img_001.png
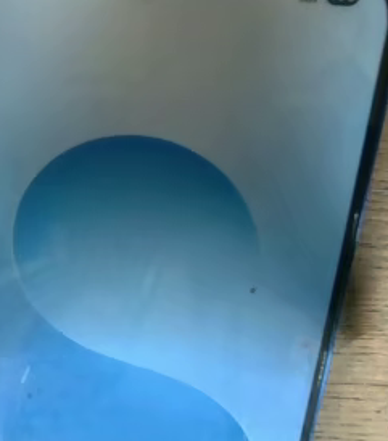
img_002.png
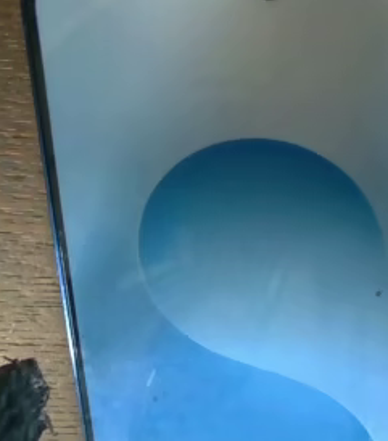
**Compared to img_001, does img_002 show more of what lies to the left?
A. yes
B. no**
A

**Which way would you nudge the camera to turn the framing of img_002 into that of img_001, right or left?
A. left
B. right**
B

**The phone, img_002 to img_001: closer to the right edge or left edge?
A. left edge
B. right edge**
A

